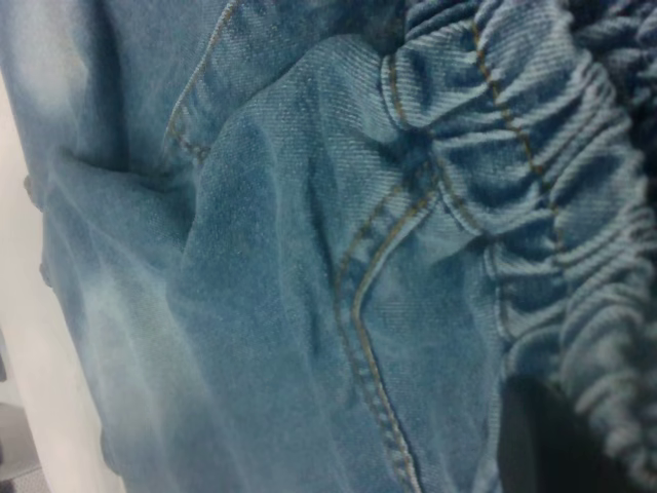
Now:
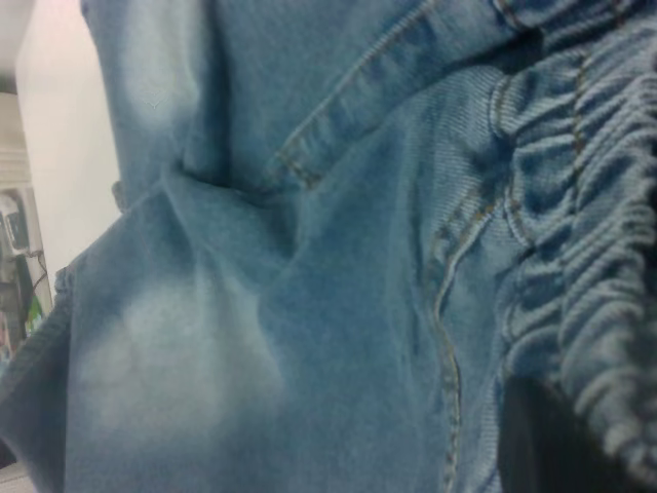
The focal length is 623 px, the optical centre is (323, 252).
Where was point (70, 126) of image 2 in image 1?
out of view
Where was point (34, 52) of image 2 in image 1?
out of view
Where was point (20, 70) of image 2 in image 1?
out of view
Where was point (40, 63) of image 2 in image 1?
out of view
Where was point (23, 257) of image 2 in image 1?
out of view
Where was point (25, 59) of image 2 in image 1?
out of view
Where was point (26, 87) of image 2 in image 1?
out of view
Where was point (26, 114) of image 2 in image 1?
out of view
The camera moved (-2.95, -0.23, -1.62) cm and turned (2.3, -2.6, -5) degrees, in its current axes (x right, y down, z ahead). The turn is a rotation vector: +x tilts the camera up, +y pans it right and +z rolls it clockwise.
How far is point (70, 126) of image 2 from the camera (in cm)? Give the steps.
Same point in image 1: out of view, so can't triangulate
Depth ≈ 68.7 cm
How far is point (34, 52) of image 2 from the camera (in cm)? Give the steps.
Same point in image 1: out of view, so can't triangulate
Depth ≈ 80.3 cm
